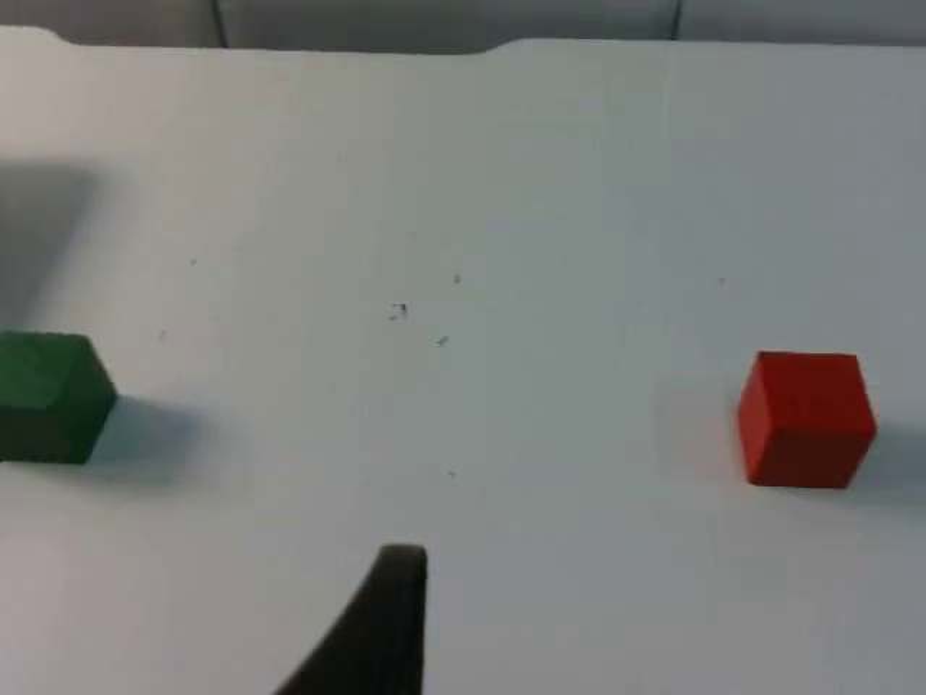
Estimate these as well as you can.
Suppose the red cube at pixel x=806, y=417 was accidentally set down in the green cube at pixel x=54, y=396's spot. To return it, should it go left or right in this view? right
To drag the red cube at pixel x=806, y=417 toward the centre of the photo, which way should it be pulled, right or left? left
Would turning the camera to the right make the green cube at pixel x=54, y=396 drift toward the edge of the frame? yes
